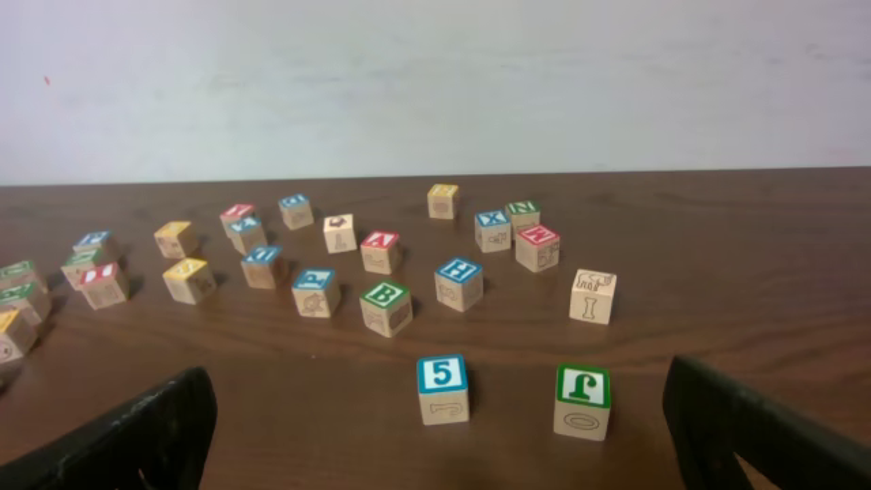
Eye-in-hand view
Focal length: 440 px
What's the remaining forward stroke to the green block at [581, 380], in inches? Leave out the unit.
5.3
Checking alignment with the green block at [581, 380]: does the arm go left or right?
right
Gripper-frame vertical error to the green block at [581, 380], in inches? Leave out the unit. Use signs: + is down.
4.5
